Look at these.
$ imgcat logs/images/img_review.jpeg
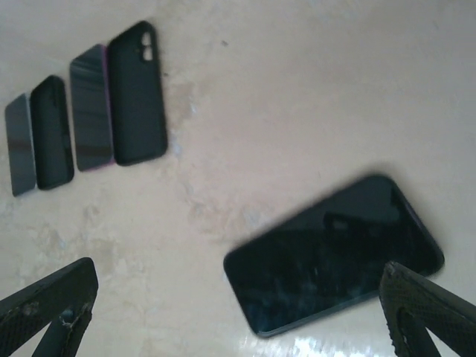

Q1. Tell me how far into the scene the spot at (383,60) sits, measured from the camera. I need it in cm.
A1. Roughly 20.6 cm

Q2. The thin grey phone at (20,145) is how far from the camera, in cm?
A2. Roughly 42.9 cm

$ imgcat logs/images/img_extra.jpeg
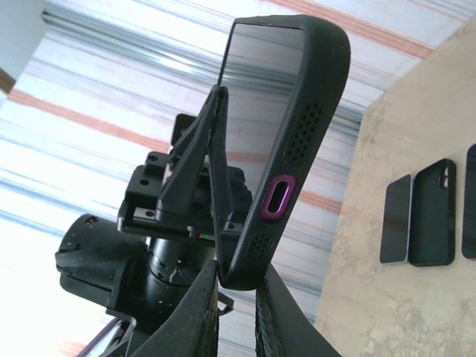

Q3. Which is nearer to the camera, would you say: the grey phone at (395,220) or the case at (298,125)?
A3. The case

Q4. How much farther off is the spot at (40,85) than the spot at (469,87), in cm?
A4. Roughly 37.1 cm

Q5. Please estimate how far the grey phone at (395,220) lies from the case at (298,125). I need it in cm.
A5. Roughly 49.3 cm

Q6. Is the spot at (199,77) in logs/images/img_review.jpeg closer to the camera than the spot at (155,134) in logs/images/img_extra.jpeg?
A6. Yep

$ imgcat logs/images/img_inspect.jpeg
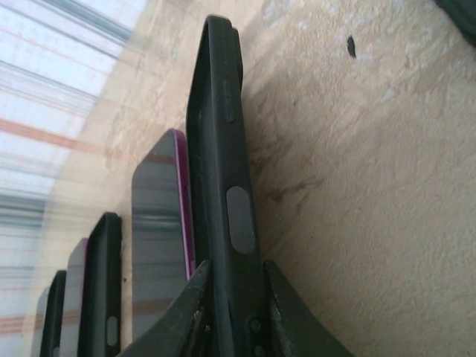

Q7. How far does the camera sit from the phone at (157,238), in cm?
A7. Roughly 17.6 cm

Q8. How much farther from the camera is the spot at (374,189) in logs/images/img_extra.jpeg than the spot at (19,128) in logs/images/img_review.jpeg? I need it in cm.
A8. 17.2 cm

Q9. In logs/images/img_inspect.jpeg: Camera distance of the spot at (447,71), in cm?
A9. Roughly 8.0 cm

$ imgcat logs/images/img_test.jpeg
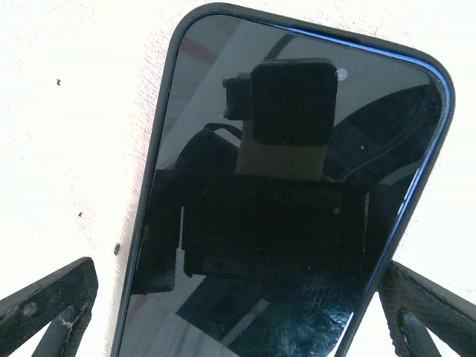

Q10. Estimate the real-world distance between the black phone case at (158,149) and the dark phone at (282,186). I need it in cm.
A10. Roughly 4.2 cm

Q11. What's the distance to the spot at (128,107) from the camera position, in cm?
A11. Roughly 9.3 cm

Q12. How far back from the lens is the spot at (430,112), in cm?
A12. Roughly 8.3 cm

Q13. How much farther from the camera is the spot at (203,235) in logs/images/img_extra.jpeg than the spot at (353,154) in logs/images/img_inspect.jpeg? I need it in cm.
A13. 9.8 cm

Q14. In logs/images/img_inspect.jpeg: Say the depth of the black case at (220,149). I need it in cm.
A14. Roughly 9.0 cm

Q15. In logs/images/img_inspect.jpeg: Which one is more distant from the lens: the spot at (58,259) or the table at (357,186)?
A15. The spot at (58,259)

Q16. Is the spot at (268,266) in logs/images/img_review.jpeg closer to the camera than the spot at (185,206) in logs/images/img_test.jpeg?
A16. Nope

